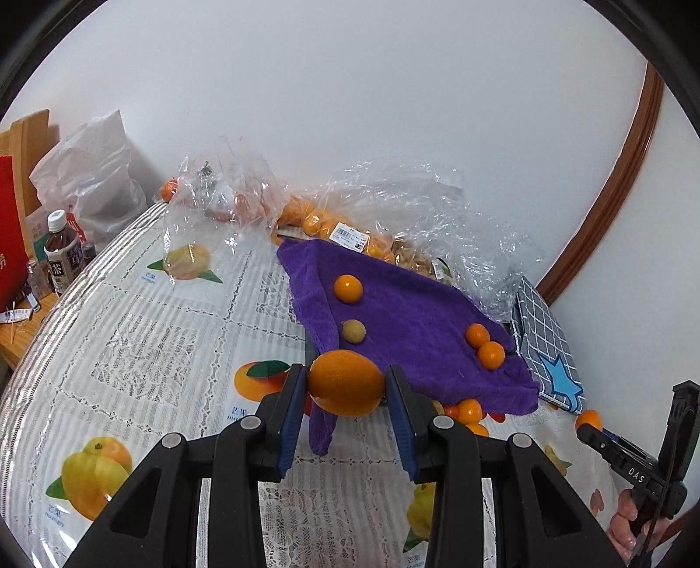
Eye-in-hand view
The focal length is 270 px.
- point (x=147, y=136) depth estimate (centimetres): 35
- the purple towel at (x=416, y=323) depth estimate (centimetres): 36
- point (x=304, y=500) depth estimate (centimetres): 14
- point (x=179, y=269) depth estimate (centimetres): 24
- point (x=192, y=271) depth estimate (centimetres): 25
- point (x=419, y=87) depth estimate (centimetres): 36
